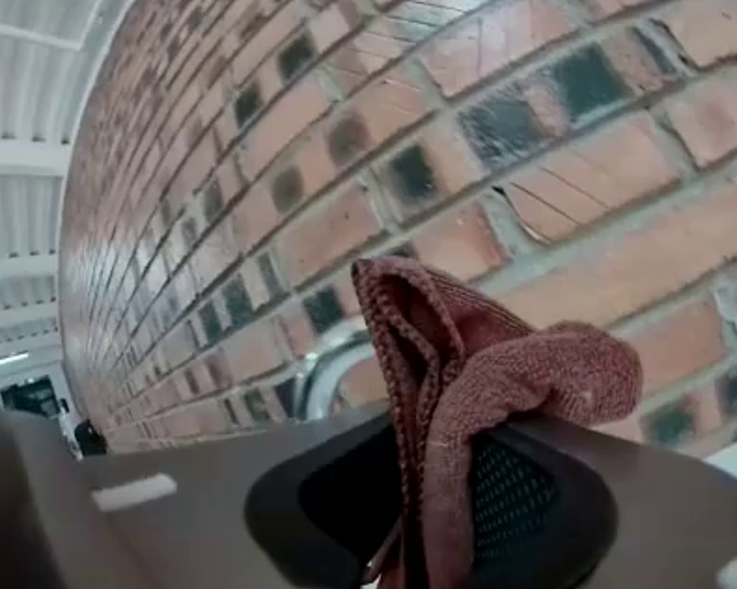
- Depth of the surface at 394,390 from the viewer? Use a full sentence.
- The camera depth at the surface at 394,390 is 9.1 centimetres.
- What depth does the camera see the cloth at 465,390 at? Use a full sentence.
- The z-distance from the camera to the cloth at 465,390 is 8.3 centimetres.
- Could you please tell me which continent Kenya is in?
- Africa
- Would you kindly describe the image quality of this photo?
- The image is somewhat soft, with strong wide-angle distortion that makes straight lines look curved.
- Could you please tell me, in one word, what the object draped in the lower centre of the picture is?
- Cloth
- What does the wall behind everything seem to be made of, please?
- Bricks and mortar
